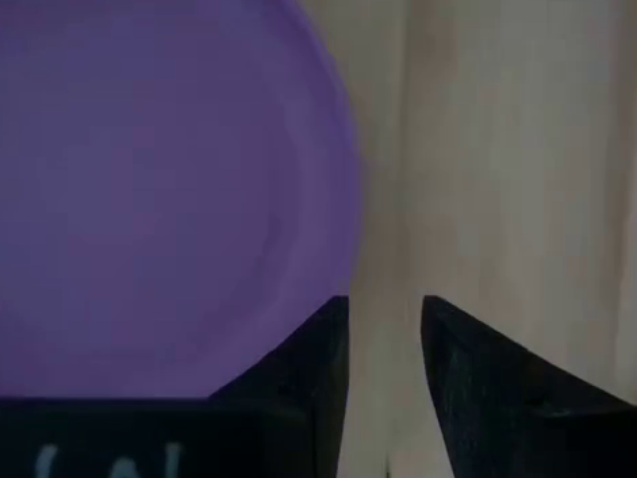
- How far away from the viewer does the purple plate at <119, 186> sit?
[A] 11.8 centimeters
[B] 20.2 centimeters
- B
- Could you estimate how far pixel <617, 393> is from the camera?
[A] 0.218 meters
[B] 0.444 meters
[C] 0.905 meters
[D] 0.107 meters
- A
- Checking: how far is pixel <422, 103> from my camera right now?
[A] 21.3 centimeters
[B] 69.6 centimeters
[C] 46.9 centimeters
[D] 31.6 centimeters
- A
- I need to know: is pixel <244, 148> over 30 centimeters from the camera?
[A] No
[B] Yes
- A
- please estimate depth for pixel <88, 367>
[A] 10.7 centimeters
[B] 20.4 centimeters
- B
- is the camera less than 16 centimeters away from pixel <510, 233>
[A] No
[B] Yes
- A
